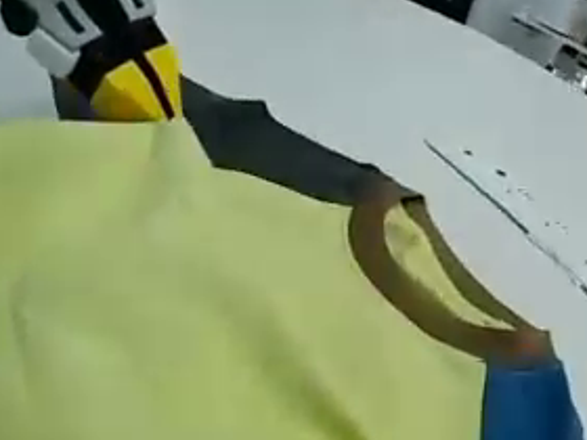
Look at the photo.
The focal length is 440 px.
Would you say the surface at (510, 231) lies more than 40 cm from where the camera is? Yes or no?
no
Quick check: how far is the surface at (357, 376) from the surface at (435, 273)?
8.0 cm
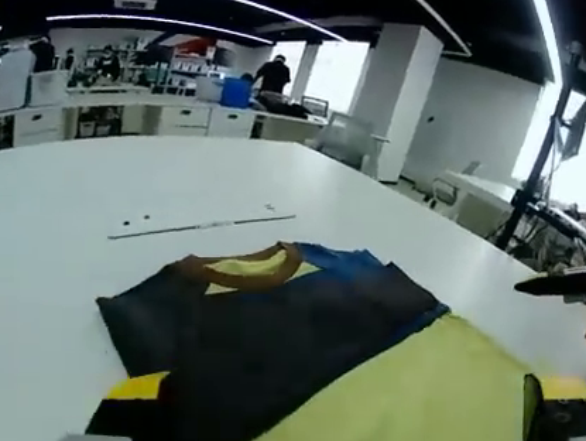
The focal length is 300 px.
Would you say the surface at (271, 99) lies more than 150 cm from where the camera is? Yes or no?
yes
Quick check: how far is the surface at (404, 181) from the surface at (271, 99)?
296.0 cm
